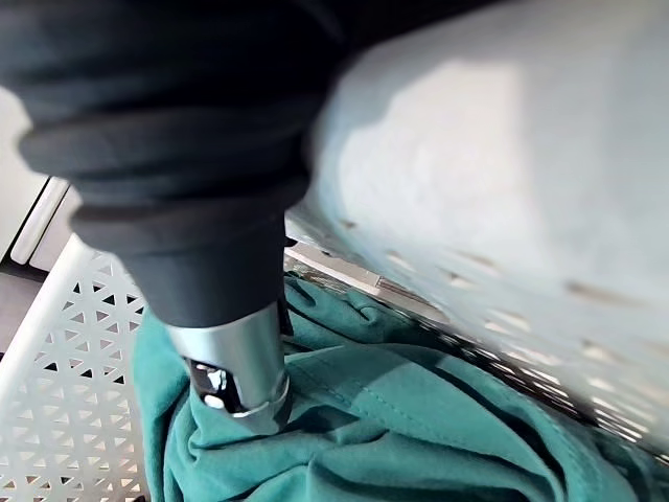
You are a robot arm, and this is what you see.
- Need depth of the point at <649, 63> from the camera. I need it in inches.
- 1.2 inches.
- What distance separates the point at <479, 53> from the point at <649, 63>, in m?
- 0.018 meters.
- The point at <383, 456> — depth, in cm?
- 9.3 centimeters.
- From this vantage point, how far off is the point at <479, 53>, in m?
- 0.040 meters.
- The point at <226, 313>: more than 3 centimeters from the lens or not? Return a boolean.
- True
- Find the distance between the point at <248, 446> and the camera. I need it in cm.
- 10.2 centimeters.
